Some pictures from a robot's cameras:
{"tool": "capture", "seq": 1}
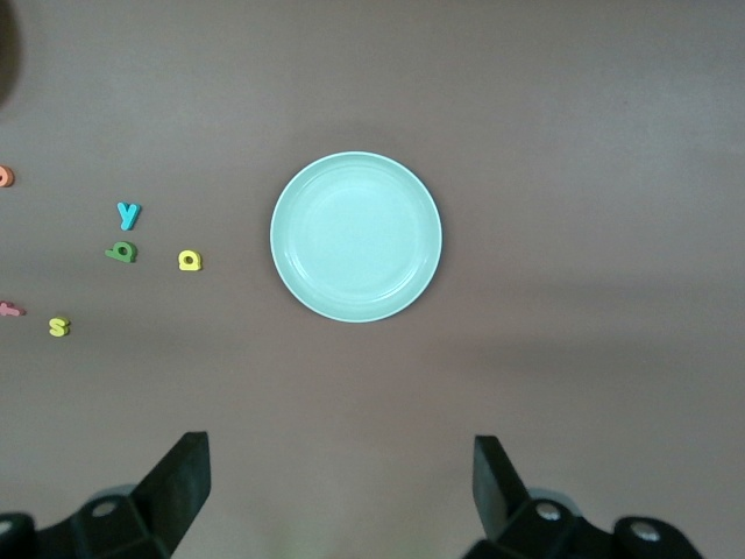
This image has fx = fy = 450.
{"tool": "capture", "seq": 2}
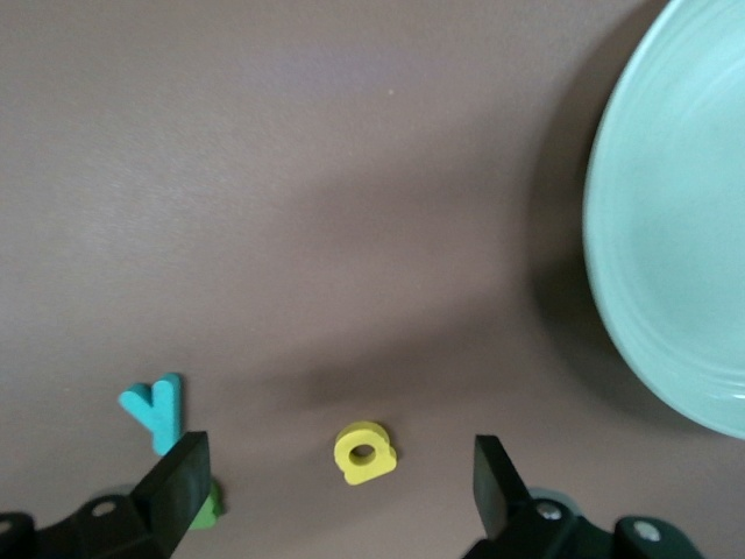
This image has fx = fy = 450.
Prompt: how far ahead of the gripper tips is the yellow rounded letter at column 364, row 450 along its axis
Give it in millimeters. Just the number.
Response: 37

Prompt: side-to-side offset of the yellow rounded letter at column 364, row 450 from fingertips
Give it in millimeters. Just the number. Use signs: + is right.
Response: +6

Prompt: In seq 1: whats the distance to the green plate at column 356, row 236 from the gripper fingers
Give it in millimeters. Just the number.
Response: 394

